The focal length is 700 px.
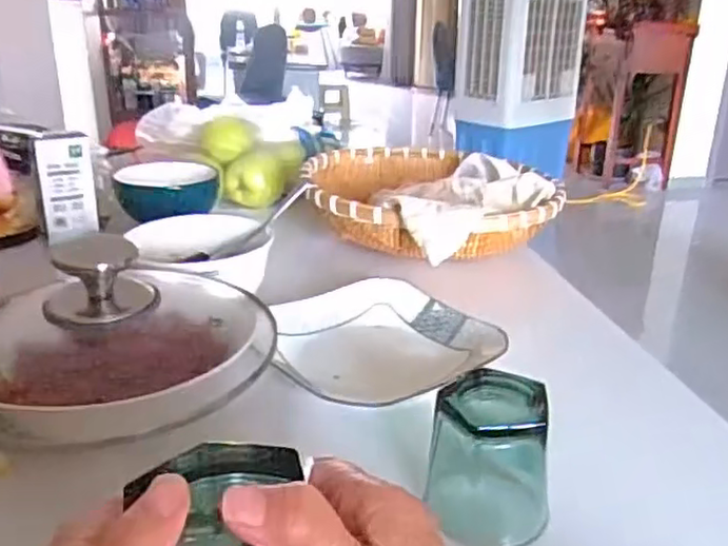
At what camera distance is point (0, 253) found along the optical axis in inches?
32.65

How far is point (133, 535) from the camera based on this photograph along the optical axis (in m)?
0.232

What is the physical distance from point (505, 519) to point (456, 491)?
32mm

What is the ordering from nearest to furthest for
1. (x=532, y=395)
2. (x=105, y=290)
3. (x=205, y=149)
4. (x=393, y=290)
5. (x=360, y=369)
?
(x=532, y=395)
(x=105, y=290)
(x=360, y=369)
(x=393, y=290)
(x=205, y=149)

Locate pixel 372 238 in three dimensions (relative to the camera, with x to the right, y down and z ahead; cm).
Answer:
(0.9, -3.6, 74.6)

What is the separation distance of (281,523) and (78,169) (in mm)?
649

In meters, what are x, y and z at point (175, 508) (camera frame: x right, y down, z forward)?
(-0.064, 0.080, 0.242)

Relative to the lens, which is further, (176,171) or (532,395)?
(176,171)

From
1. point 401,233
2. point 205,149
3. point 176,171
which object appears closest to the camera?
point 401,233

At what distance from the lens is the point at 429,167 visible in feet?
3.275

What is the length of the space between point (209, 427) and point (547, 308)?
387 millimetres

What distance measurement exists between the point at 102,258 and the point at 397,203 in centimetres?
32.4

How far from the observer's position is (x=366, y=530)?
243 millimetres

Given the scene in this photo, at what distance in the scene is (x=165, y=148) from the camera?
0.984 m

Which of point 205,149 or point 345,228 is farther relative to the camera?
point 205,149

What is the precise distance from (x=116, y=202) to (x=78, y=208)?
0.292 ft

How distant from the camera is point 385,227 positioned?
2.394 ft

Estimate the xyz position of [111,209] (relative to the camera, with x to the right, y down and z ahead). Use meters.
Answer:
(-0.308, -0.078, 0.878)

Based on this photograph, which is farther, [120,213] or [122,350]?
[120,213]

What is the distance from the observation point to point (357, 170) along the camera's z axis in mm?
950

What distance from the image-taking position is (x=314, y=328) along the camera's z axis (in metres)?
0.618

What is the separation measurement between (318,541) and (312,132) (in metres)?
0.914

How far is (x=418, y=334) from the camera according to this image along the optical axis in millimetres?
614
